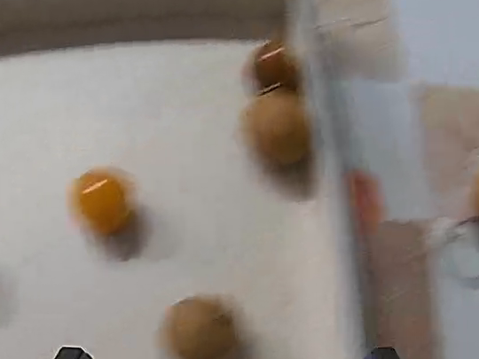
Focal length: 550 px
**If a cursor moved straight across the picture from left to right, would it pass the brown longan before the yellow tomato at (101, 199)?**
no

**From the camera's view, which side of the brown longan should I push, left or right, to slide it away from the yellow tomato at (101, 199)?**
left

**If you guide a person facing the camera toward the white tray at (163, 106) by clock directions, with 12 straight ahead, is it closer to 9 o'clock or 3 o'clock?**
3 o'clock

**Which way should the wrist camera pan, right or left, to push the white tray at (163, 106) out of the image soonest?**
right

